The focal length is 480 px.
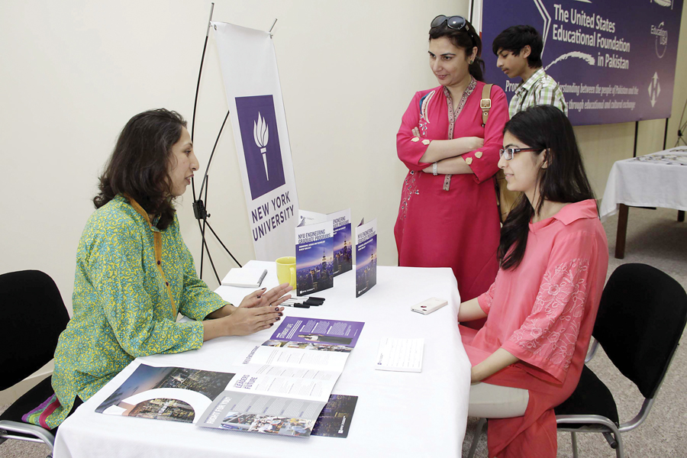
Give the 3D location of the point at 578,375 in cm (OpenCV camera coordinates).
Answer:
(68, 43, 139)

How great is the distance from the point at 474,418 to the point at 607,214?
2.81 m

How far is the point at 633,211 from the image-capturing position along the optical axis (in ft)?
19.9

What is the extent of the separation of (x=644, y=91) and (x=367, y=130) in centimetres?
467

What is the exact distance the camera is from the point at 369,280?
1622 mm

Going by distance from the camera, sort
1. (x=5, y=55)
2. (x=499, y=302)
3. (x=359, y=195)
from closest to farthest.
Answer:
(x=499, y=302) < (x=5, y=55) < (x=359, y=195)

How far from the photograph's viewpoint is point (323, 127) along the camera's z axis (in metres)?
3.21

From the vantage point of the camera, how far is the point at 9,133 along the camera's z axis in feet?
7.11

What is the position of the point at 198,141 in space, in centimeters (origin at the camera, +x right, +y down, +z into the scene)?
(-81, -49, 268)

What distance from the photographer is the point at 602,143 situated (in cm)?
598

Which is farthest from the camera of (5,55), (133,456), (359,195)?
(359,195)

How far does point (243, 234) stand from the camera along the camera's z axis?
2.96 meters

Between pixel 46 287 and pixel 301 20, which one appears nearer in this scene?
pixel 46 287

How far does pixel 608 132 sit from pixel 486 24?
381cm

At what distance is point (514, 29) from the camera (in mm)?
2523

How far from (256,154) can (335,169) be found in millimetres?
1010

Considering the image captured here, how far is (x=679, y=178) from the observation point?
3.81 metres

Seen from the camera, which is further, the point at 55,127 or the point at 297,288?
the point at 55,127

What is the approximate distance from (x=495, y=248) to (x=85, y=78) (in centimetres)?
208

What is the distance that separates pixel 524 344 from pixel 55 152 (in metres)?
2.20

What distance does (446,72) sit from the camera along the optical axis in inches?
78.7

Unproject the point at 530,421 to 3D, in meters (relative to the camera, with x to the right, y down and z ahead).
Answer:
(0.51, 0.53, 1.31)

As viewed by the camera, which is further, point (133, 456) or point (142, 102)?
point (142, 102)
